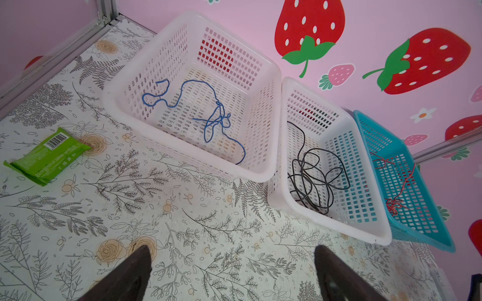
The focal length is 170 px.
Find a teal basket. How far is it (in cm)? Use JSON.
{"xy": [410, 221], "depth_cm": 49.8}
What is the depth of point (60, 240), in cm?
21.5
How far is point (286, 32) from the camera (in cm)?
45.1
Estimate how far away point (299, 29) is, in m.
0.441
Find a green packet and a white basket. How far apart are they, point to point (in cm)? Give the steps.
Green packet: at (59, 149), depth ≈ 24.4 cm
White basket: at (194, 50), depth ≈ 44.3 cm
Difference across the image ≈ 29.3 cm
Depth difference = 44.3 - 24.4 = 19.9 cm
Straight-line distance = √(difference across the image² + depth difference²) = √(29.3² + 19.9²) = 35.4 cm
